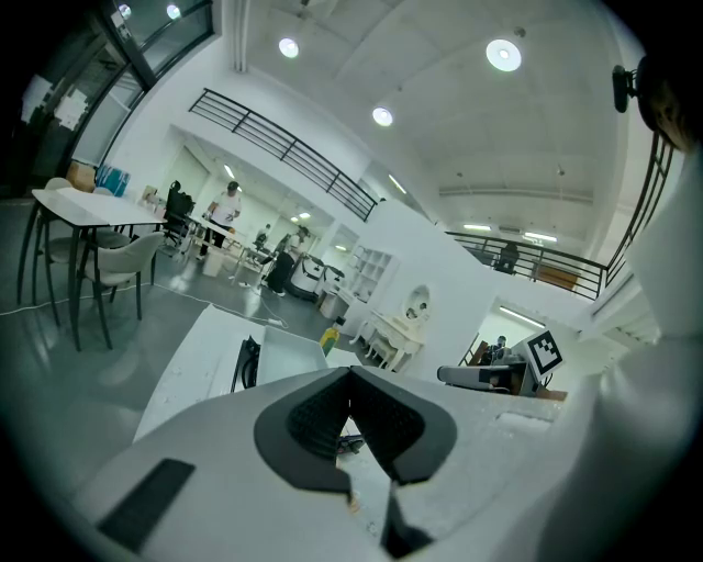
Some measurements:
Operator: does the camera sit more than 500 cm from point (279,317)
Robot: No
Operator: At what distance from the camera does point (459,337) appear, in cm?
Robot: 191
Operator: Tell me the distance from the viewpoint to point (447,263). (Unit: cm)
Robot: 243
